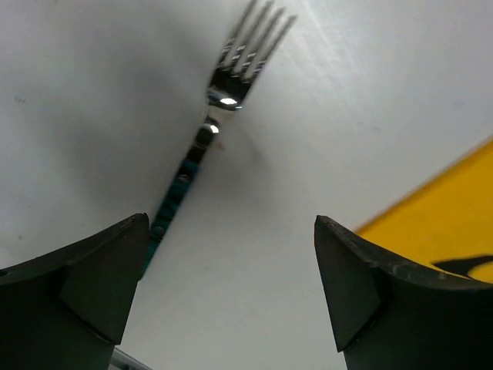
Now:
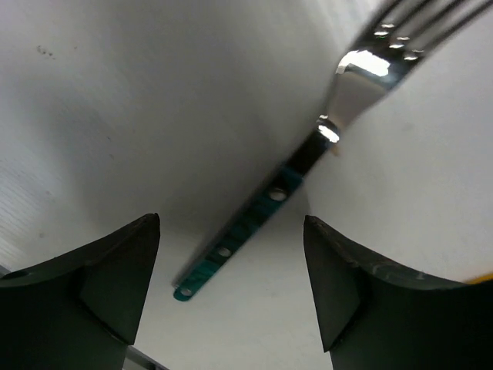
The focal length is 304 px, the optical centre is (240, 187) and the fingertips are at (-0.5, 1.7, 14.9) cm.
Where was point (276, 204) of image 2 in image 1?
[185, 186]
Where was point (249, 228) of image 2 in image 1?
[172, 208]
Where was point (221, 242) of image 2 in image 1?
[155, 222]
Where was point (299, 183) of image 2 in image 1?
[197, 169]
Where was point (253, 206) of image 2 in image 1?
[170, 190]
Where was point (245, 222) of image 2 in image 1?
[167, 203]
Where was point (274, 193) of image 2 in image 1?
[182, 178]
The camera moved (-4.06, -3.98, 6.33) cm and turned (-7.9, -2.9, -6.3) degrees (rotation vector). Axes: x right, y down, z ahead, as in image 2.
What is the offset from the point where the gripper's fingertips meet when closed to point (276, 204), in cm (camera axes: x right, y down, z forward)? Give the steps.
Same point in image 1: (185, 186)
Lens distortion: small
Corrected for the turn = (185, 186) rotated by (7.9, 2.9, 6.3) degrees = (203, 139)
Disparity in x = 203 - 276 = -73 px
Pixels from centre = 203 - 240 = -37 px
Depth = (focal length * move right - pixels from centre * move ahead) / disparity = (304 * (-4.06) - (-37) * 6.33) / (-73) = (-1234.24 - (-234.21)) / (-73) = -1000.03 / (-73) = 13.7 cm
Right of the camera = (x - centre x) * depth / focal length = (276 - 240) * 13.7 / 304 = 1.6 cm
Down from the camera = (y - centre y) * depth / focal length = (204 - 187) * 13.7 / 304 = 0.8 cm
From the fingertips = (right, down, depth) - fingertips = (1.6, 0.8, 13.7) - (-0.5, 1.7, 14.9) = (2.1, -0.9, -1.2) cm
Between the fingers? maybe
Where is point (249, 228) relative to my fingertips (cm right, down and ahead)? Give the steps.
Same point in image 1: (172, 208)
Lens distortion: small
Corrected for the turn = (172, 208) rotated by (7.9, 2.9, 6.3) degrees = (188, 159)
Disparity in y = 159 - 228 = -69 px
Pixels from centre = 159 - 187 = -28 px
Depth = (focal length * move down - pixels from centre * move ahead) / disparity = (304 * (-3.98) - (-28) * 6.33) / (-69) = (-1209.92 - (-177.24)) / (-69) = -1032.68 / (-69) = 15.0 cm
Right of the camera = (x - centre x) * depth / focal length = (249 - 240) * 15.0 / 304 = 0.4 cm
Down from the camera = (y - centre y) * depth / focal length = (228 - 187) * 15.0 / 304 = 2.0 cm
From the fingertips = (right, down, depth) - fingertips = (0.4, 2.0, 15.0) - (-0.5, 1.7, 14.9) = (0.9, 0.3, 0.1) cm
Between the fingers? yes
